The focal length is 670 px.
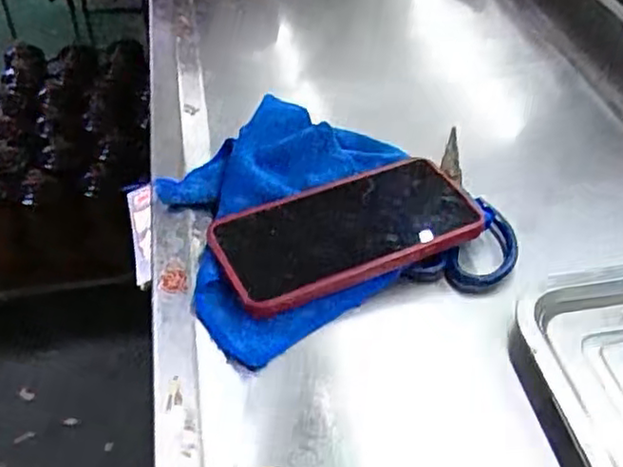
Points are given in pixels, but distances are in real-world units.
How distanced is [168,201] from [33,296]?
83.0 centimetres

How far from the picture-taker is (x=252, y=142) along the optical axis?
48.0cm

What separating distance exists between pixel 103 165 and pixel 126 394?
40.2 cm

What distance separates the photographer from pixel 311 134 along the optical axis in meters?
0.483

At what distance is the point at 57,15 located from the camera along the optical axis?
1819mm

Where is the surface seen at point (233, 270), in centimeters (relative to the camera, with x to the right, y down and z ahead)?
(-4.7, 2.2, 40.8)

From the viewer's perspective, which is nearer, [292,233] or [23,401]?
[292,233]

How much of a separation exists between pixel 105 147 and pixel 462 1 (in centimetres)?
68.8

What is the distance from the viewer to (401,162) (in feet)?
1.579

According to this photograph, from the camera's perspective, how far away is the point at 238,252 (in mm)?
421

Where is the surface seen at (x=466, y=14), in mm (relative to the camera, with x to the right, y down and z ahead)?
(240, -338, 1028)

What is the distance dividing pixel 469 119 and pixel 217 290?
100.2cm

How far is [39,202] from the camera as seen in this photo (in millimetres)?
1135

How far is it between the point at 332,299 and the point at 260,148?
0.444ft

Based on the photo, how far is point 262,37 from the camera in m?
1.045

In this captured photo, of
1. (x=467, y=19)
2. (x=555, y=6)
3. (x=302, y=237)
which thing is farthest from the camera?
(x=467, y=19)

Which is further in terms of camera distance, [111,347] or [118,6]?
[118,6]

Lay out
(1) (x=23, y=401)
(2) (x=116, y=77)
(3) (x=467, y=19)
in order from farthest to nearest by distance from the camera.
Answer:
(2) (x=116, y=77)
(1) (x=23, y=401)
(3) (x=467, y=19)

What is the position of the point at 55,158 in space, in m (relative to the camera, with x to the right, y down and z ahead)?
(-0.445, -0.130, 1.196)

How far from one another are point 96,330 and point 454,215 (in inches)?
34.94

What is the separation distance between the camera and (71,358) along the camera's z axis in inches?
45.81

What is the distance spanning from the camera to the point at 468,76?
1188mm

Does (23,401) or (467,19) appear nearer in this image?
(467,19)
